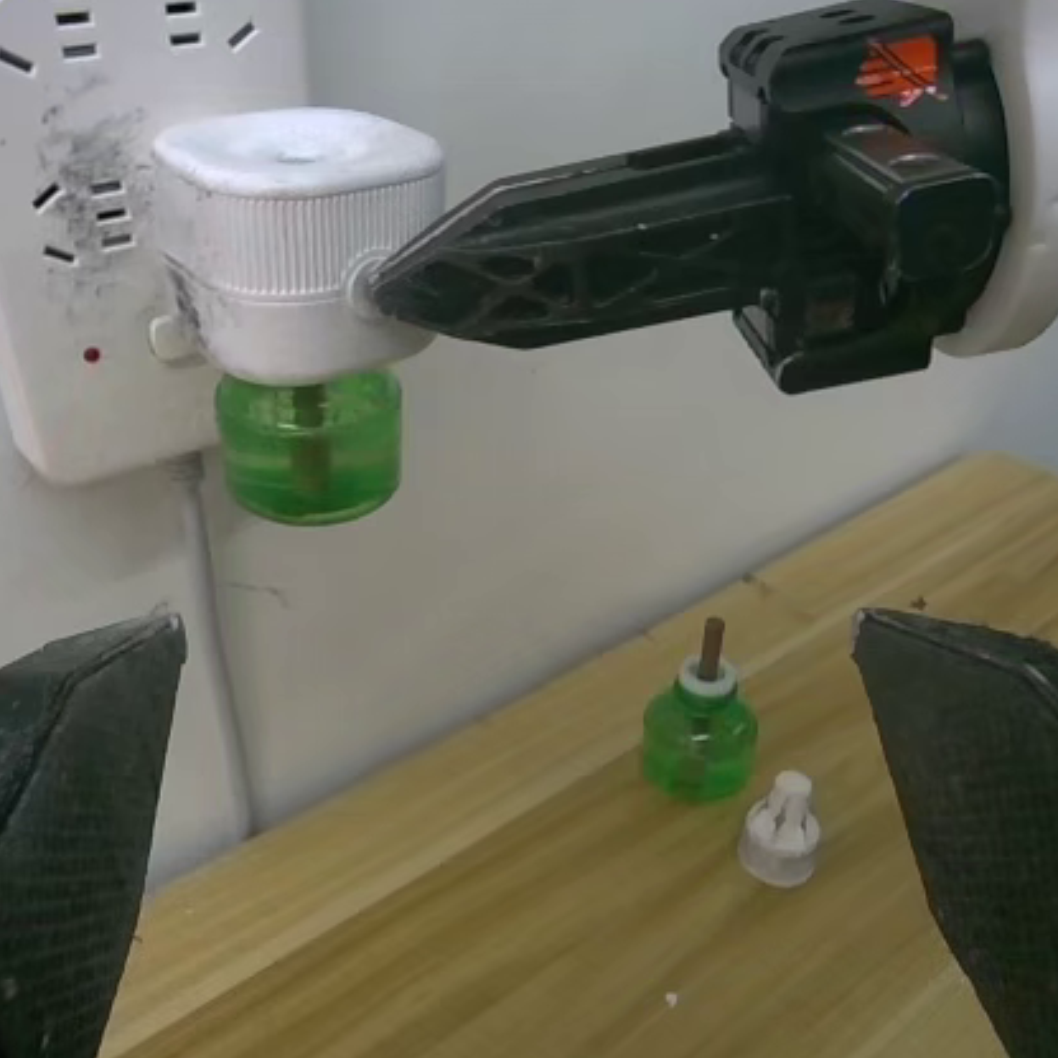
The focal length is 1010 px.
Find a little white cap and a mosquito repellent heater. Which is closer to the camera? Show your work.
Little white cap: at (779, 830), depth ≈ 36.5 cm
Mosquito repellent heater: at (291, 230), depth ≈ 18.4 cm
Compare the depths: 18.4 < 36.5
Closer to the camera: mosquito repellent heater
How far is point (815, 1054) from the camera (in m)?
0.303
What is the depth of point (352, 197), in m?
0.182
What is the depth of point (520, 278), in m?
0.173
